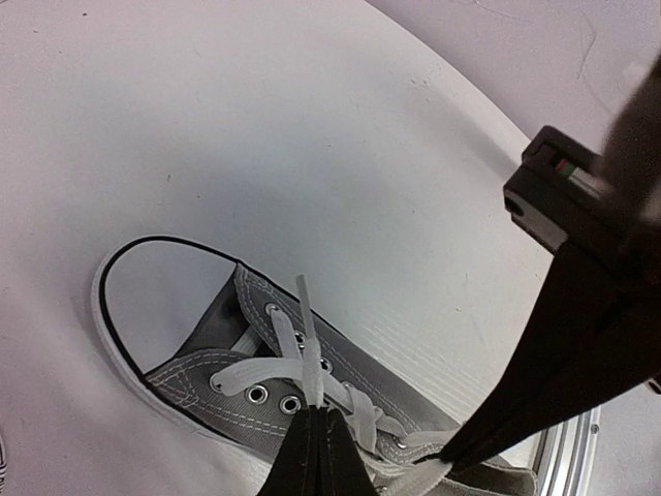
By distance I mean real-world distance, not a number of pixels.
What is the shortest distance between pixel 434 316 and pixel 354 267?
0.244 ft

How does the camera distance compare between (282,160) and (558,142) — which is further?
(282,160)

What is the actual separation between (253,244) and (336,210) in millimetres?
71

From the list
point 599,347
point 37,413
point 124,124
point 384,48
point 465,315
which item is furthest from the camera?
point 384,48

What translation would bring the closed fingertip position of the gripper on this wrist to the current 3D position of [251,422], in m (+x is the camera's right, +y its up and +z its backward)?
(-0.030, -0.025, -0.041)

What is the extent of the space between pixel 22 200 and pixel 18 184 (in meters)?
0.014

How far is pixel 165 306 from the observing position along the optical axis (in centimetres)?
13.9

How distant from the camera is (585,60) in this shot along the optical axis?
408 millimetres

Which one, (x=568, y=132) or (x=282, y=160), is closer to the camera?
(x=282, y=160)

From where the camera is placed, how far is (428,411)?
0.515 feet

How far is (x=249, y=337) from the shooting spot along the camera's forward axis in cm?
14.6

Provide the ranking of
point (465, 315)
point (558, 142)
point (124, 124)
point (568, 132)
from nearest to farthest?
point (558, 142), point (124, 124), point (465, 315), point (568, 132)

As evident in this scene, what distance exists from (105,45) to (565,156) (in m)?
0.339

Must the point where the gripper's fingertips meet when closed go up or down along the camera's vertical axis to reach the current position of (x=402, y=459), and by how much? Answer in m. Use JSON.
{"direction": "down", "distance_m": 0.042}

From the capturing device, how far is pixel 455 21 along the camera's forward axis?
1.564ft

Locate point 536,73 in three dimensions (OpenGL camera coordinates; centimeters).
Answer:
(36.1, 28.2, -47.0)

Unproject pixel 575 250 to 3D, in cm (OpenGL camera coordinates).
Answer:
(6.7, -0.2, -7.7)

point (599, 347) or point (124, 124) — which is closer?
point (599, 347)

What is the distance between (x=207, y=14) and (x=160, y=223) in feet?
0.851

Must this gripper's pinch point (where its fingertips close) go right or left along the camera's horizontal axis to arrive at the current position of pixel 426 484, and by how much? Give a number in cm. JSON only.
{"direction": "right", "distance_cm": 3.3}

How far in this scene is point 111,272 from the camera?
0.444 feet

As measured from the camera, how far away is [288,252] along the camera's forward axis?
0.226 metres

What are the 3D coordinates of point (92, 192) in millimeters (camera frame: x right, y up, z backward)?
(-142, 30, -185)

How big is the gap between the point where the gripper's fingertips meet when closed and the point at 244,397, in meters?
0.056

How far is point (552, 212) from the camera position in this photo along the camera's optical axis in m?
0.083

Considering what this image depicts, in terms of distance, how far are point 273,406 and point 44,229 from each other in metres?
0.163

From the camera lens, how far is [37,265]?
15.3cm
